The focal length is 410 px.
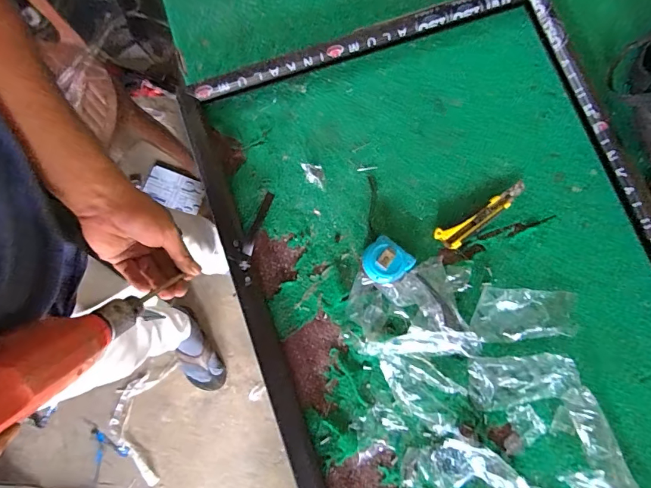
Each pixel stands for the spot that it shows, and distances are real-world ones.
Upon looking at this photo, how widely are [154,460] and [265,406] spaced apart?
1.207 feet

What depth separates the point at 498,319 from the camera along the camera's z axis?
631 mm

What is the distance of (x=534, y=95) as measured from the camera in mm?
722

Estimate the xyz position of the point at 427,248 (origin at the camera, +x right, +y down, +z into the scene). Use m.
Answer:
(0.164, 0.007, 0.654)

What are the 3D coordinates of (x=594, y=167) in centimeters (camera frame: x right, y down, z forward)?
(45.9, -13.0, 69.4)

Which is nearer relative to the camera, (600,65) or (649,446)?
(649,446)

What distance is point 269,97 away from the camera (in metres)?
0.704

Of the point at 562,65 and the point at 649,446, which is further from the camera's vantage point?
the point at 562,65

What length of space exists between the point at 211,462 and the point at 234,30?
1160mm

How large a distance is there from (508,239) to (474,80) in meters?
0.292

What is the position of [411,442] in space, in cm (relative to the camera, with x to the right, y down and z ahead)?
(12.8, 29.5, 60.4)

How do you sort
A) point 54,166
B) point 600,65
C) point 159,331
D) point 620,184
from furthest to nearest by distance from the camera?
point 159,331 > point 600,65 > point 620,184 > point 54,166

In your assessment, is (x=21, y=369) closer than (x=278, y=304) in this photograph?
Yes

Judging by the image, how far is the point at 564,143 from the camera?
70.4cm

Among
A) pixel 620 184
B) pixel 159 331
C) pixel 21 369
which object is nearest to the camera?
pixel 21 369

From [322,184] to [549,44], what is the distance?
18.28 inches

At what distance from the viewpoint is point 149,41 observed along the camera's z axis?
4.708 feet

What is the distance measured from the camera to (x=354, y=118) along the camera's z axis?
704mm

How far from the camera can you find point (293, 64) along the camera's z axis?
67.7cm

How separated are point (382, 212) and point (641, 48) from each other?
0.517 meters

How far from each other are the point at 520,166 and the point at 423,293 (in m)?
0.284

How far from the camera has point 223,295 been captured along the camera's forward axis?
4.267 feet

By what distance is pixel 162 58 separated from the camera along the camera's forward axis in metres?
1.432
